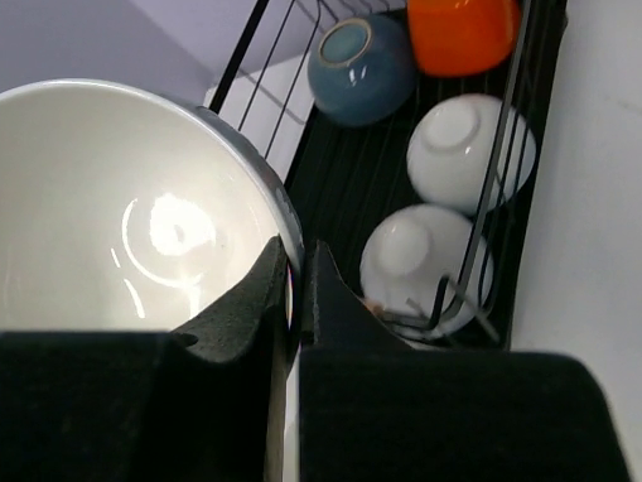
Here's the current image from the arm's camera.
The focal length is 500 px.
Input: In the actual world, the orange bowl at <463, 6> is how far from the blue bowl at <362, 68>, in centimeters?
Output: around 12.4 centimeters
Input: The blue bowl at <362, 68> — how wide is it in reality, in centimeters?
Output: around 12.2 centimeters
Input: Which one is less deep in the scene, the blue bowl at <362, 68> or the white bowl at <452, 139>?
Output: the white bowl
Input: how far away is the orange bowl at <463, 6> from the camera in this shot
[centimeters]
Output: around 46.6 centimeters
